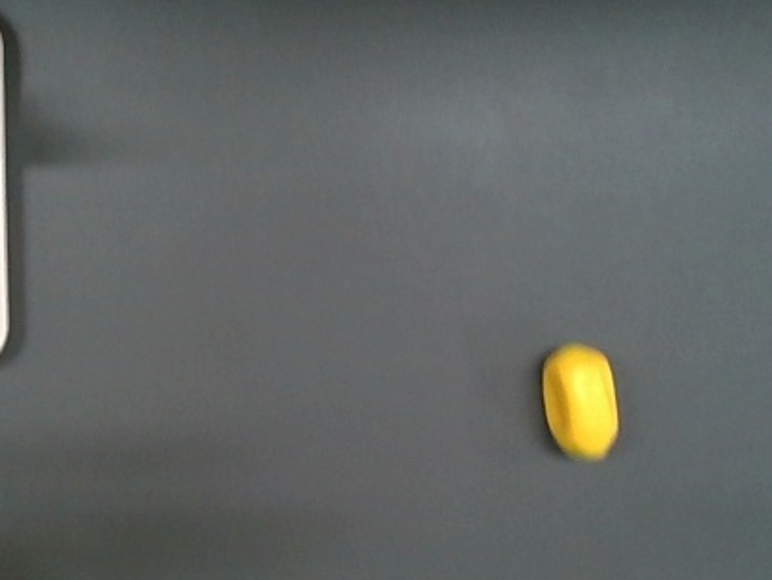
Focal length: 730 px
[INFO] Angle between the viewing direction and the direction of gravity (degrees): 6
